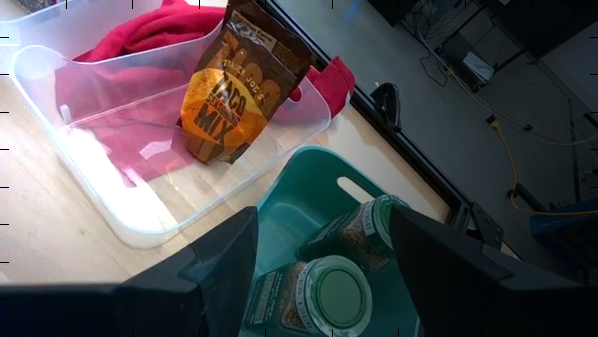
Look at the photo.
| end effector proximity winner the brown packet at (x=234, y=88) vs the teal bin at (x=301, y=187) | the brown packet |
